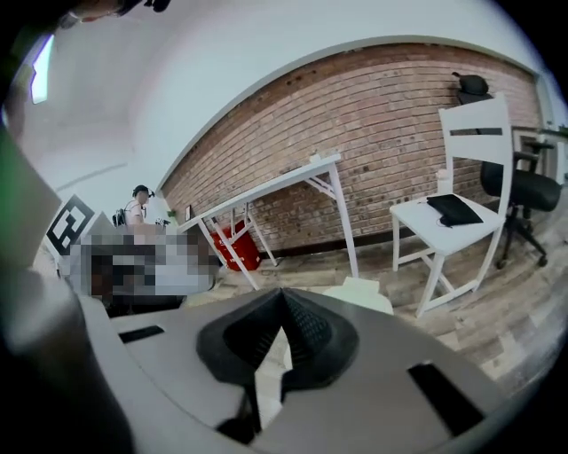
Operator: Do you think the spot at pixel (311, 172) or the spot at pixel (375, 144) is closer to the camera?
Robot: The spot at pixel (311, 172).
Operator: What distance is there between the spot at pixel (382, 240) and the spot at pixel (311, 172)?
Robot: 898 millimeters.
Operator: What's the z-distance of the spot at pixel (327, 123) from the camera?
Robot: 738 millimeters.
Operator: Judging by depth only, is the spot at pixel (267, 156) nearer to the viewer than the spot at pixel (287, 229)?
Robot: Yes.
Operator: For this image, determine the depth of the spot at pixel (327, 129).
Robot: 754 millimeters.
